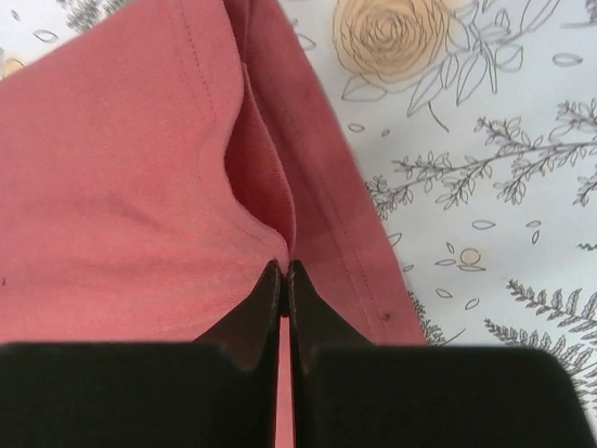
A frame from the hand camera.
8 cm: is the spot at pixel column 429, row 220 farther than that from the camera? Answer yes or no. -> Yes
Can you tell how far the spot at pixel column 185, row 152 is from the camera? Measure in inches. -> Approx. 6.7 in
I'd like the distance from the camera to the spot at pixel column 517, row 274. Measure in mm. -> Approx. 170 mm
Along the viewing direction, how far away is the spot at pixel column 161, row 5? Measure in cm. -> Approx. 15.1 cm
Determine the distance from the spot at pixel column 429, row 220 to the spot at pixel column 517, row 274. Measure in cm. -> Approx. 4.1 cm
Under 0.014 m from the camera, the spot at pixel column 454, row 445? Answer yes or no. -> No
